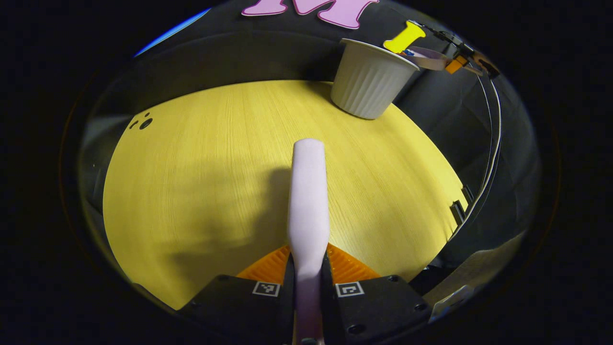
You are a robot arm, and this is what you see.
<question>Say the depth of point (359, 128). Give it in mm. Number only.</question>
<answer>388</answer>
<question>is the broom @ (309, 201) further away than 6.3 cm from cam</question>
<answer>yes</answer>
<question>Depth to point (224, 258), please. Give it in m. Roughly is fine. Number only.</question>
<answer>0.17</answer>
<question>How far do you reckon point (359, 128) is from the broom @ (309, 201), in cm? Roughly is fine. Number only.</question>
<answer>35</answer>
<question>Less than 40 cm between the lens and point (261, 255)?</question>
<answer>yes</answer>
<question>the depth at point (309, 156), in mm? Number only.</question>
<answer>149</answer>
